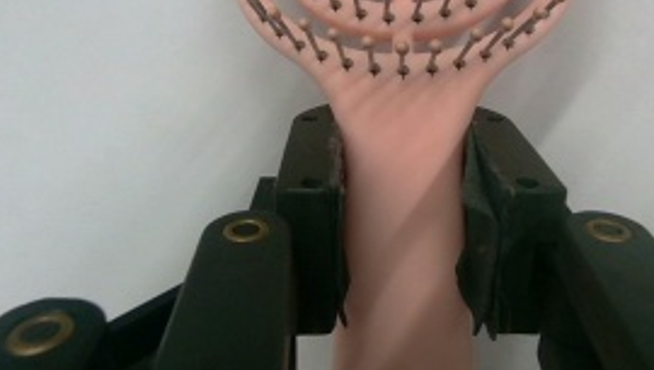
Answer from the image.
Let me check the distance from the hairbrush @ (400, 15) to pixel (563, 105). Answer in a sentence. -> The straight-line distance between the hairbrush @ (400, 15) and pixel (563, 105) is 1.8 inches.
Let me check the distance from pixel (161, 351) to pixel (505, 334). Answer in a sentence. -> The straight-line distance between pixel (161, 351) and pixel (505, 334) is 2.5 inches.
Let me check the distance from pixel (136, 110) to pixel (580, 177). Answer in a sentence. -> The straight-line distance between pixel (136, 110) and pixel (580, 177) is 4.3 inches.
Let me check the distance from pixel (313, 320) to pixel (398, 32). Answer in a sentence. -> The straight-line distance between pixel (313, 320) and pixel (398, 32) is 2.2 inches.
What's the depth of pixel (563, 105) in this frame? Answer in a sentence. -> The image puts pixel (563, 105) at a depth of 4.5 inches.
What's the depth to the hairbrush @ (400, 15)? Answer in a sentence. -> The z-distance from the camera to the hairbrush @ (400, 15) is 3.9 inches.
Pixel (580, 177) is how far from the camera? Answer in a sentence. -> The camera is separated from pixel (580, 177) by 4.4 inches.
